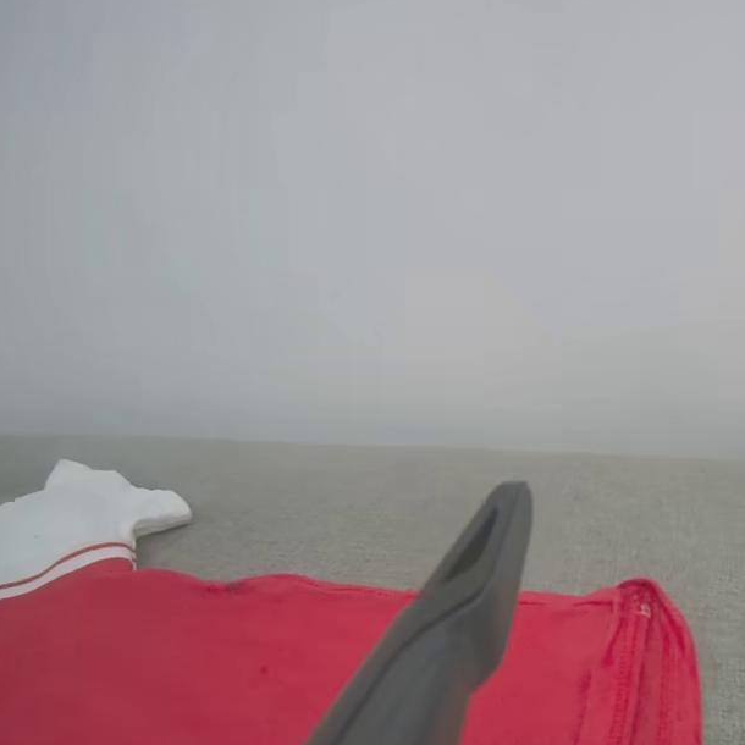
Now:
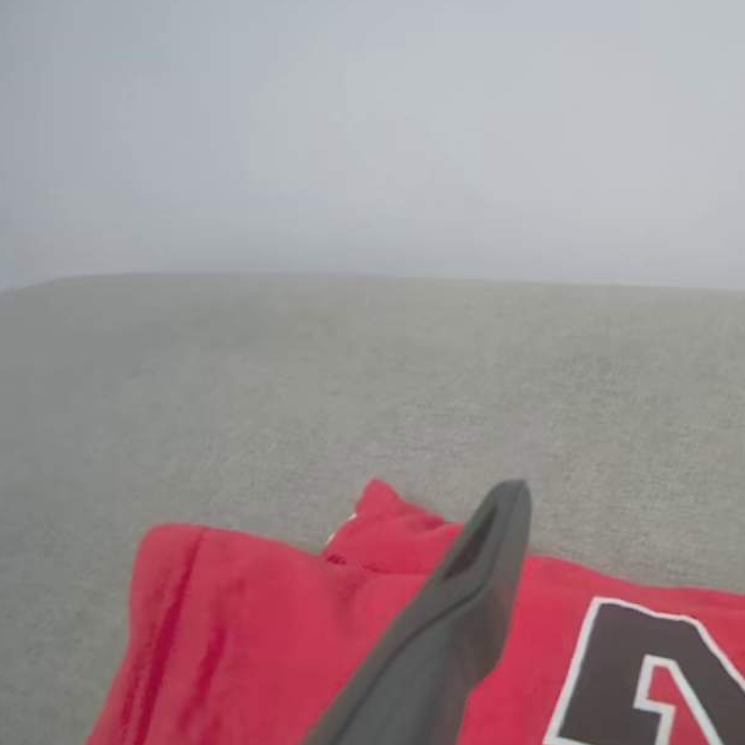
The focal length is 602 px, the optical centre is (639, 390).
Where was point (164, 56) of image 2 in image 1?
[9, 211]
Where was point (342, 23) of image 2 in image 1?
[209, 199]
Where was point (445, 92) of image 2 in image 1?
[307, 265]
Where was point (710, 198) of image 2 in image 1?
[558, 367]
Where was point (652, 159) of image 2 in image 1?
[505, 332]
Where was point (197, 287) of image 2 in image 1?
[6, 446]
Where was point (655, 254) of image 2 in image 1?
[508, 415]
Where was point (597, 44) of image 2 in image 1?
[456, 236]
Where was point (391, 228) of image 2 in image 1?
[237, 387]
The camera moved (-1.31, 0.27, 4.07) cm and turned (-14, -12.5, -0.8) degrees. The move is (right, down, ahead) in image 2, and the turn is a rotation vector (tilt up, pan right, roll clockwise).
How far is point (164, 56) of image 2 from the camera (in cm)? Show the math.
Match in image 1: (9, 211)
Lens distortion: too large to triangulate
Estimated depth ≈ 53.9 cm
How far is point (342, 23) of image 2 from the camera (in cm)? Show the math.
Match in image 1: (209, 199)
Lens distortion: too large to triangulate
Estimated depth ≈ 48.8 cm
